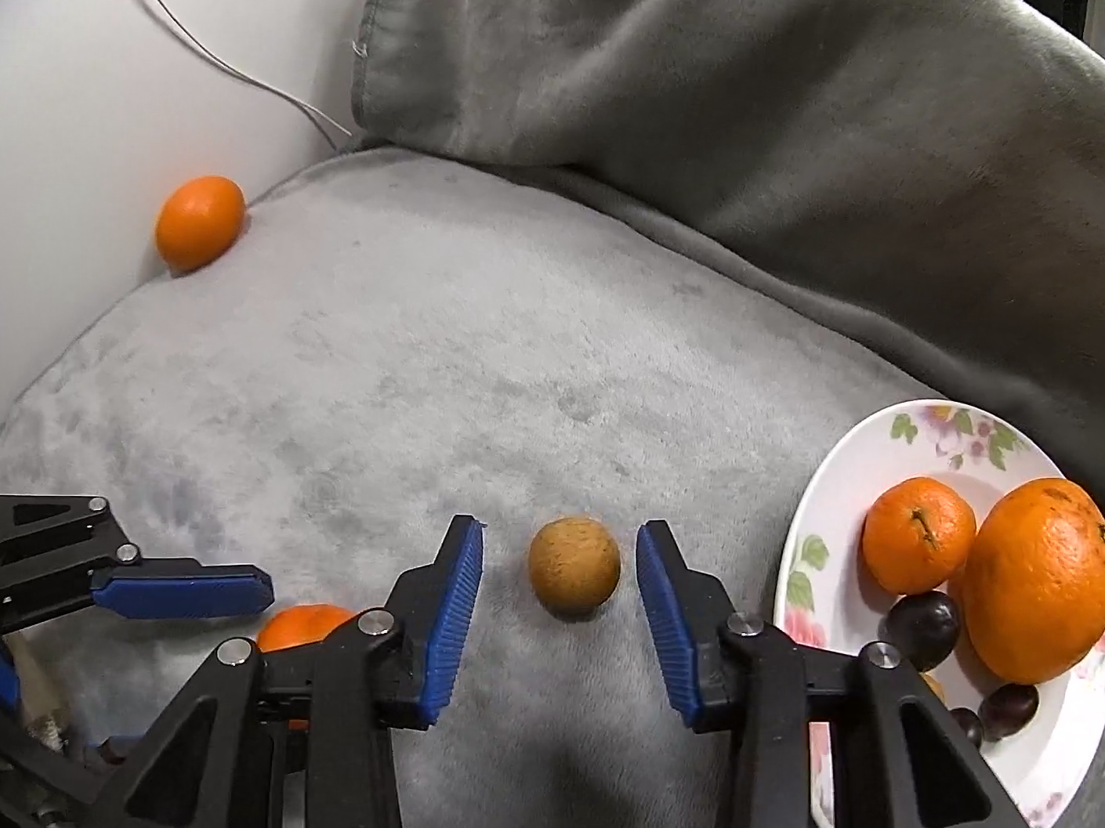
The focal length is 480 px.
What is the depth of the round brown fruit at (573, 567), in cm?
13.3
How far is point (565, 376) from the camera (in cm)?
19.5
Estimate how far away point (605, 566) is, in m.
0.129
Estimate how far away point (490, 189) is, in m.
0.294
